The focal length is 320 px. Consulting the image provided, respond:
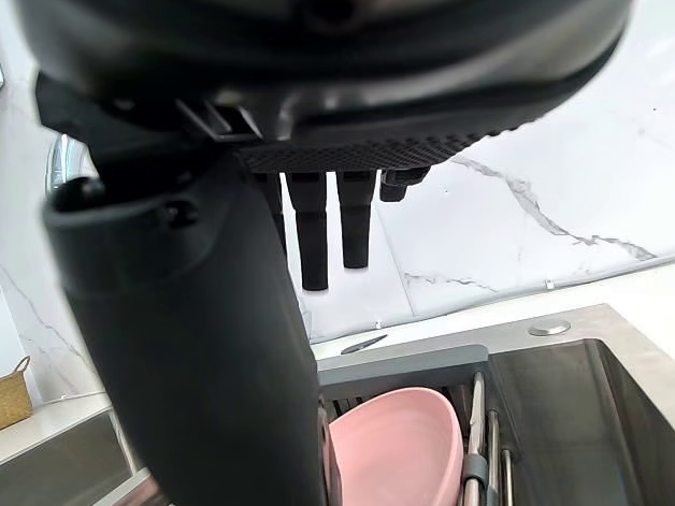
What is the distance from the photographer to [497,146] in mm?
353

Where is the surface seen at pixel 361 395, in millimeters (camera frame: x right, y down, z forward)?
(20, 122, 272)

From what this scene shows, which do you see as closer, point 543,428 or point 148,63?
point 148,63

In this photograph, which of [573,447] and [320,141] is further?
[573,447]

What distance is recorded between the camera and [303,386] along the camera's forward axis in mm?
64

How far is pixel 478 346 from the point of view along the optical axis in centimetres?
25.8

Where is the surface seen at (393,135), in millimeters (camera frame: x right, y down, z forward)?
(11, -22, 63)

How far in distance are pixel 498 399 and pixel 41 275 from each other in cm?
95.9

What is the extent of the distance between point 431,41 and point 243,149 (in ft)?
0.121

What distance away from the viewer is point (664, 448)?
13.4 centimetres

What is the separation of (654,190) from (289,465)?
1.318 feet

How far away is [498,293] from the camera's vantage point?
0.369m

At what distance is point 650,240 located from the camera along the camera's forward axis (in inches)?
12.04

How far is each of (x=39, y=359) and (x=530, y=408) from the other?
1076 millimetres

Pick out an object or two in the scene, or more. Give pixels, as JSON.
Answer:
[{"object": "plate", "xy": [395, 447]}]

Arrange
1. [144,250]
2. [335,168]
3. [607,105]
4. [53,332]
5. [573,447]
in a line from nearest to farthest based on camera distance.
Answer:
[144,250], [335,168], [573,447], [607,105], [53,332]

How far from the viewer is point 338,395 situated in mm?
285

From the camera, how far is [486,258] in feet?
1.214
